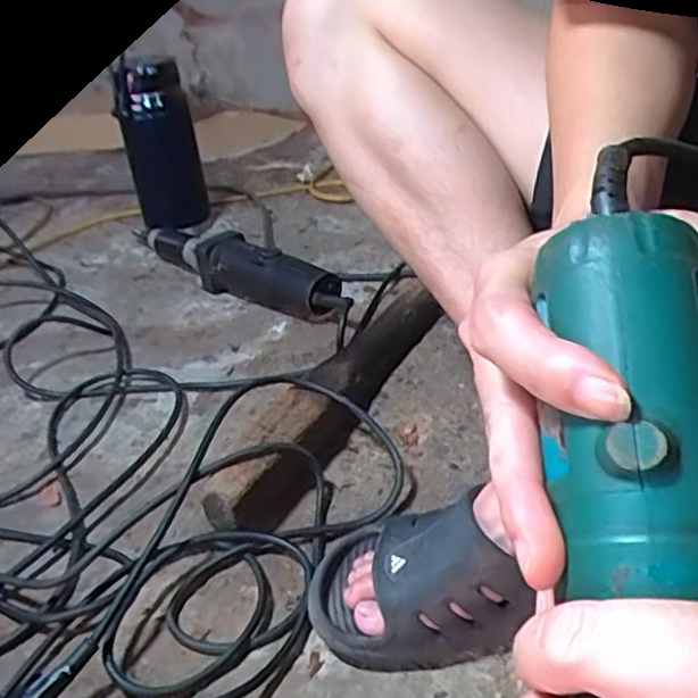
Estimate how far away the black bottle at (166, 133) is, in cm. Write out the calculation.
Edge pixels: (138, 57), (181, 229)
Real size ≈ 24.1 cm
Size in pixels = √((181 - 138)² + (229 - 57)²) = 177 px
Focal length ≈ 710 px
Distance = focal length · real size / size in pixels = 710 · 24.1 / 177 = 96.7 cm
